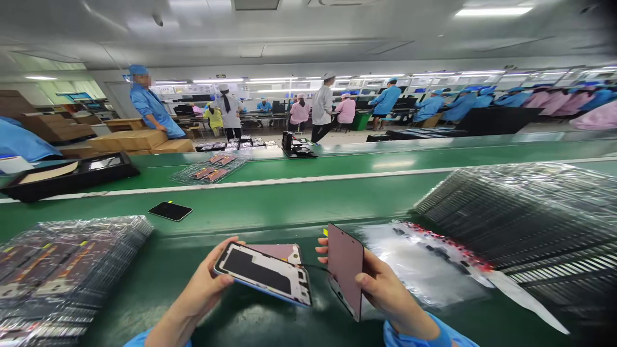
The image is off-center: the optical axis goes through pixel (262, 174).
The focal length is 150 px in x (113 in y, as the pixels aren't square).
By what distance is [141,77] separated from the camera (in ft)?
5.935

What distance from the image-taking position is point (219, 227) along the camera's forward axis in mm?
495

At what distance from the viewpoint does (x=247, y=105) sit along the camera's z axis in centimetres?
447.7

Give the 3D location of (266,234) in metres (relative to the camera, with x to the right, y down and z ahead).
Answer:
(0.012, 0.238, 0.452)

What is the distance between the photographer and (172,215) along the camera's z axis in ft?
1.854

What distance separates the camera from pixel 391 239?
414mm

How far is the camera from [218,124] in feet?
12.872

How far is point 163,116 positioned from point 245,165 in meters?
2.006

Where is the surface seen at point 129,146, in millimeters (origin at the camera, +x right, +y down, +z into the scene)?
(-1592, -453, 1806)

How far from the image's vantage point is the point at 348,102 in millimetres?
3720

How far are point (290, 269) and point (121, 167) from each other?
3.369 ft

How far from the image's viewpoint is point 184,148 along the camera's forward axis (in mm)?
2034

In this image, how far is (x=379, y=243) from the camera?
1.352 feet

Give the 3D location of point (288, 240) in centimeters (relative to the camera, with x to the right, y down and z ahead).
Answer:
(7.5, 25.1, 43.7)
